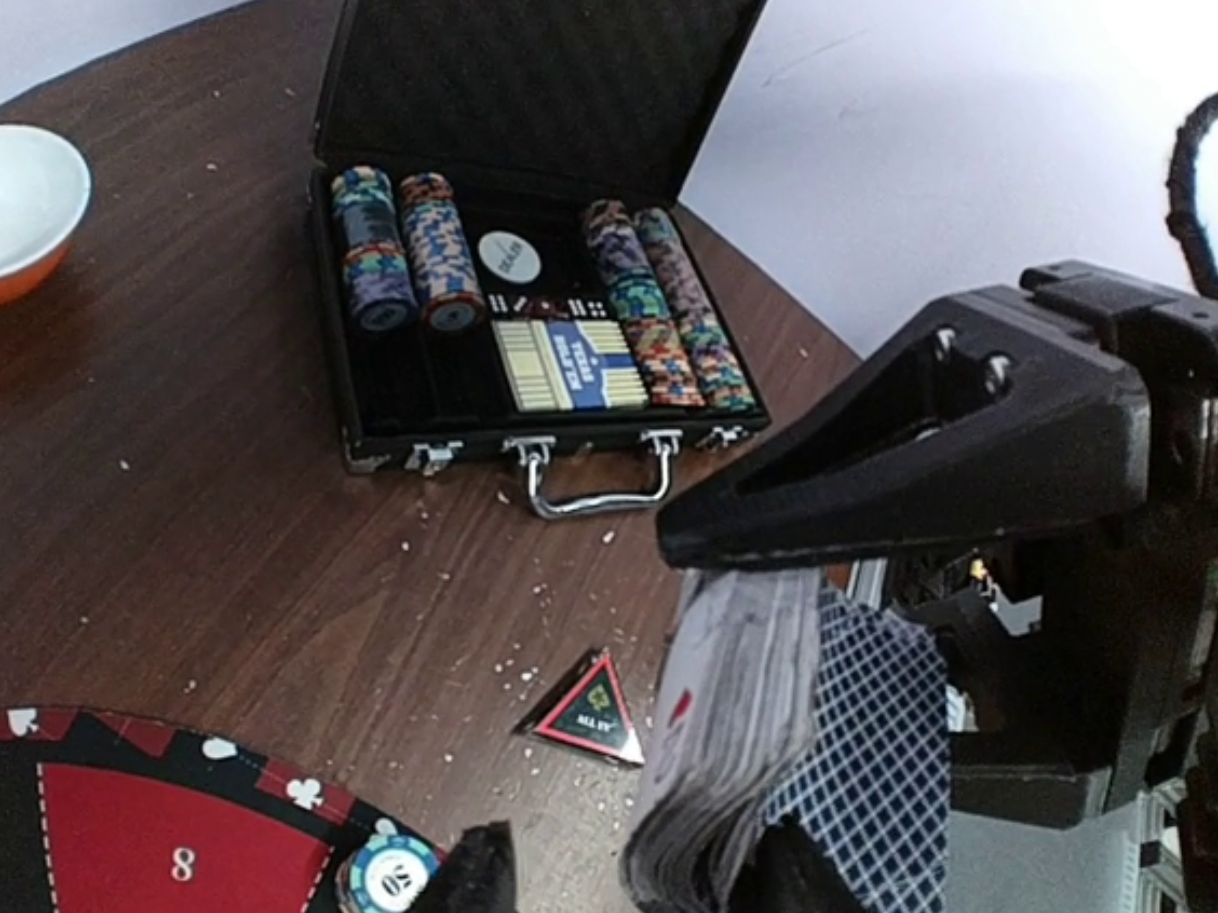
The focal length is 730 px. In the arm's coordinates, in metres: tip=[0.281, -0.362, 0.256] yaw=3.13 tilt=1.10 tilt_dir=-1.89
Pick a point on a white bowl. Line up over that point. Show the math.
White bowl: pixel (20, 227)
Spot straight below the gripper: (637, 856)
Offset right in the picture ≈ -0.268 m
Offset up in the picture ≈ 0.266 m
Picture right, in the arm's axes = (cos(yaw), sin(yaw)) = (cos(3.13), sin(3.13)) = (-1.000, 0.012)
Picture up, in the arm's axes = (-sin(yaw), cos(yaw)) = (-0.012, -1.000)
Move = offset right × picture right + offset up × picture up = -0.268 × (-1.000, 0.012) + 0.266 × (-0.012, -1.000) = (0.265, -0.269) m
Goal = tip + move = (0.281, -0.362) + (0.265, -0.269) = (0.546, -0.631) m
Length of the move = √(0.265² + (-0.269)²) = 0.378 m
Lined up to begin with (within 0.02 m)? 0.378 ≥ 0.02, so no
